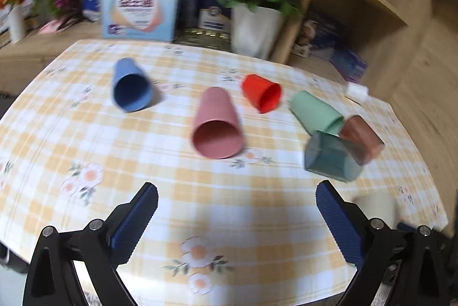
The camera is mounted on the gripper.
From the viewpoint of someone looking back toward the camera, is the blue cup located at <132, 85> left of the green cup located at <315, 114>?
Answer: no
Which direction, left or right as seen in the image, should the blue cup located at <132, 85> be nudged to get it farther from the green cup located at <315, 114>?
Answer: left
